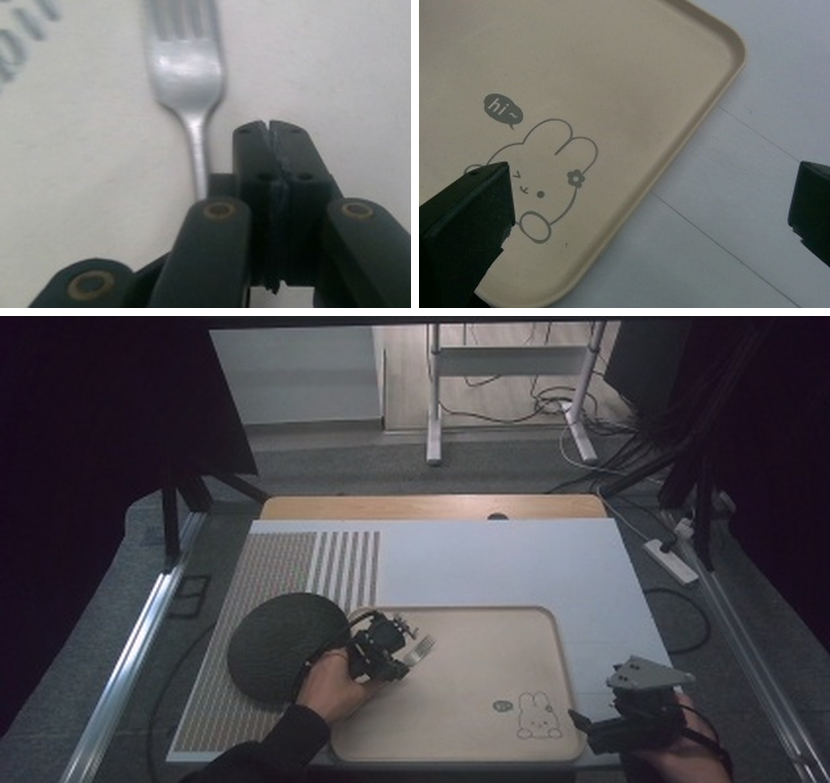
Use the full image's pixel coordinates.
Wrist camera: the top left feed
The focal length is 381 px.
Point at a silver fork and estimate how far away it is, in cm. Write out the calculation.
Location: (186, 63)
Endpoints: (154, 91), (222, 84)
Apparent size = √((222 − 154)² + (91 − 84)²) = 68 px
Actual size ≈ 2.2 cm
Distance = focal length × actual size / apparent size = 381 × 2.2 / 68 = 12.3 cm
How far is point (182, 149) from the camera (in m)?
0.123
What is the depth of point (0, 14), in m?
0.116
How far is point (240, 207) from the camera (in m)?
0.082
